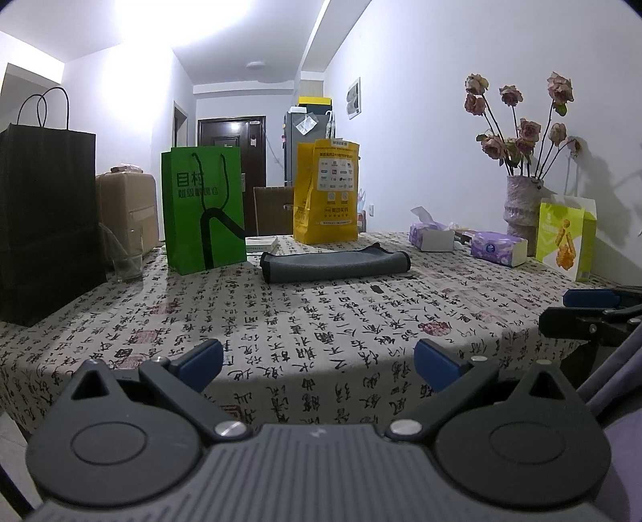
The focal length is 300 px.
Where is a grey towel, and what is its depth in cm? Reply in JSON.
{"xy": [335, 262], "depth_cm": 59.8}
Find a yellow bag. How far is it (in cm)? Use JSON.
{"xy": [326, 192], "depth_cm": 83.9}
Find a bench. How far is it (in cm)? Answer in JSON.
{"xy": [340, 322], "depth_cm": 39.1}
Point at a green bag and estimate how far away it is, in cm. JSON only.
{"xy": [203, 208], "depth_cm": 59.8}
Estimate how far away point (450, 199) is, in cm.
131.9
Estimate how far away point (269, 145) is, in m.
4.689
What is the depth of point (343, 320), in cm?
39.5
